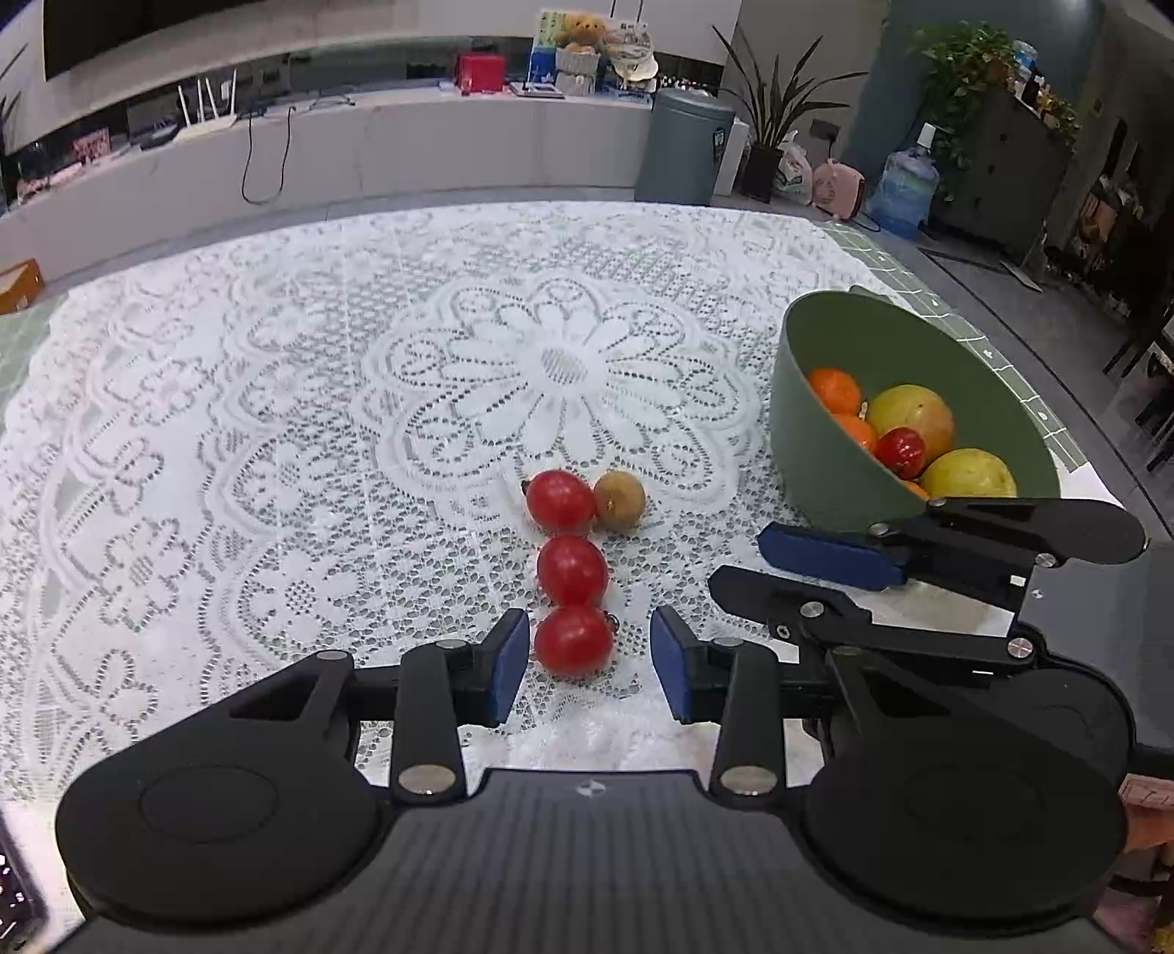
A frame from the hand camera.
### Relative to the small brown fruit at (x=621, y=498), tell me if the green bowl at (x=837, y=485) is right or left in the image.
right

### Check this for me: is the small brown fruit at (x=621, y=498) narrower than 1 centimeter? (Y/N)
N

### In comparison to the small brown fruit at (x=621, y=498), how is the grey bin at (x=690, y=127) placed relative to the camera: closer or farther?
farther

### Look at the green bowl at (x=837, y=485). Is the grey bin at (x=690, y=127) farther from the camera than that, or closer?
farther

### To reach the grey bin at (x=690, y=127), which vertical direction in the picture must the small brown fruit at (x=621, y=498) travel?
up

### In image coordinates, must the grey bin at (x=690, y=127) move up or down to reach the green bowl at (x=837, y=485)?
down

